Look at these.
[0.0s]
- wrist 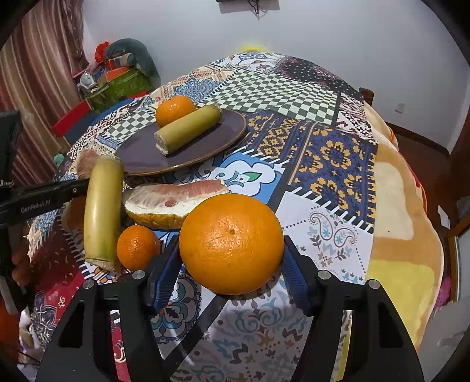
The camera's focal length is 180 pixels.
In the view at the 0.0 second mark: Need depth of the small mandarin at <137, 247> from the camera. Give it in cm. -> 11.4 centimetres
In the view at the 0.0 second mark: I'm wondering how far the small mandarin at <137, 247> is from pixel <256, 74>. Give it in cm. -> 46.1 centimetres
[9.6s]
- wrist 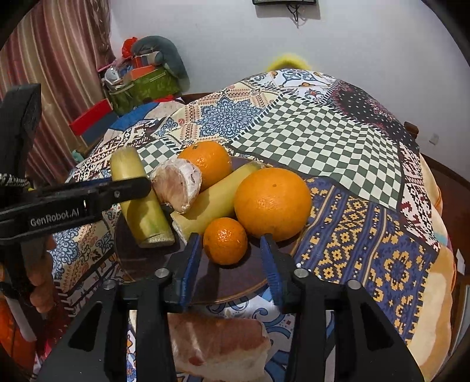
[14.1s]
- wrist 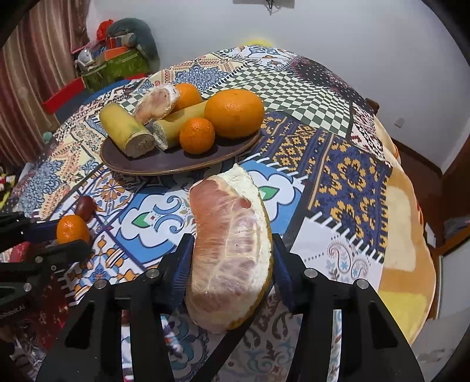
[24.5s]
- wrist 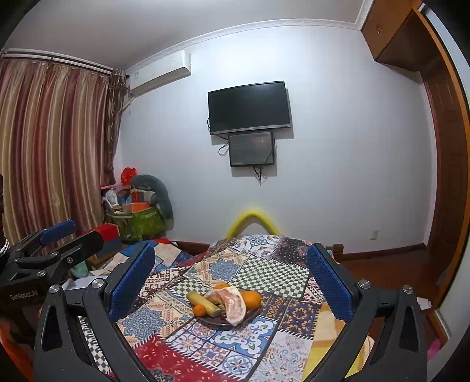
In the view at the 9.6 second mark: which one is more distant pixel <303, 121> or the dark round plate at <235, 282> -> pixel <303, 121>
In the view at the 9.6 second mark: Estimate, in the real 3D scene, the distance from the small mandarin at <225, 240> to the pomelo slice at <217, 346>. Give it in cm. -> 7.8 centimetres
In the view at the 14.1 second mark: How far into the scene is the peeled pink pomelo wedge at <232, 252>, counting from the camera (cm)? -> 9.8 centimetres
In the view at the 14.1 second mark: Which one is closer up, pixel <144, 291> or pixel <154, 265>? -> pixel <144, 291>
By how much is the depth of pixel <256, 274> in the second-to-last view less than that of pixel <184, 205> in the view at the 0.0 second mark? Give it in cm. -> 5.2 centimetres
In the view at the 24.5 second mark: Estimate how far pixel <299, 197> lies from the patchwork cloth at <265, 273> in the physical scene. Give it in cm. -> 105.8 centimetres
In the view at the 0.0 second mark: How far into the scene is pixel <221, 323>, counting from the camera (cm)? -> 9.5 centimetres
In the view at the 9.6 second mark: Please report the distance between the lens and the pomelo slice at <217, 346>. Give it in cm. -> 8.9 centimetres
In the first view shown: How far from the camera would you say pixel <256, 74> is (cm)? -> 39.0 centimetres
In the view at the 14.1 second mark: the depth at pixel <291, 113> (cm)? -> 23.8 centimetres
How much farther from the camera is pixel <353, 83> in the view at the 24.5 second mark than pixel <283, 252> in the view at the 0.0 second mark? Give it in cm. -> 106.8 centimetres
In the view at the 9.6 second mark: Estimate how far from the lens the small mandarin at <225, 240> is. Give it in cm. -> 12.8 centimetres
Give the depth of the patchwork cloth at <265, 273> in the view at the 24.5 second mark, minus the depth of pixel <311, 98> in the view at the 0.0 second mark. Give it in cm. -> 35.6 centimetres
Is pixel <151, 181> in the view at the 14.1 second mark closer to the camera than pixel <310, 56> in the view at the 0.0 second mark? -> yes
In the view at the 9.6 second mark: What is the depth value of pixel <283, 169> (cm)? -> 14.4 centimetres
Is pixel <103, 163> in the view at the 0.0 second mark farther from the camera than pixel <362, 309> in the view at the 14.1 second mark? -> yes
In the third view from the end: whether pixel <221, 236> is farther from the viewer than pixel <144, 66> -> no
